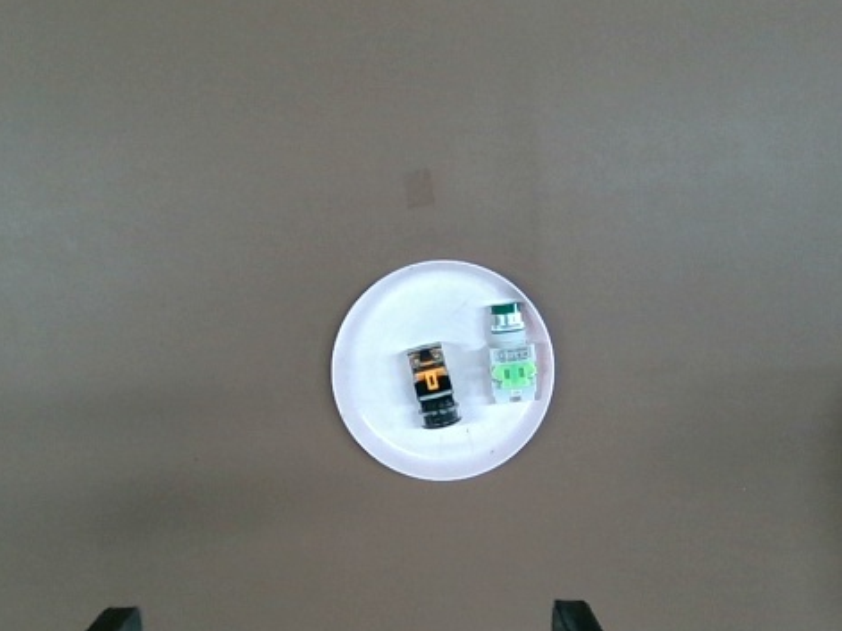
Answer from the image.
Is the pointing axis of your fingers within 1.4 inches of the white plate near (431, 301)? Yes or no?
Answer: no
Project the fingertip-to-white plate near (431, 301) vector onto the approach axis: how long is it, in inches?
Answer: 16.8
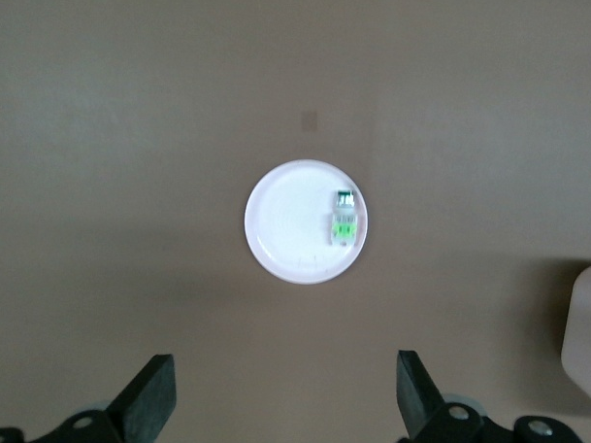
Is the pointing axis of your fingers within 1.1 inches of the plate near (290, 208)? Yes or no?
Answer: no
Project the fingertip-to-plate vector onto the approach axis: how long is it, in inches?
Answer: 16.5
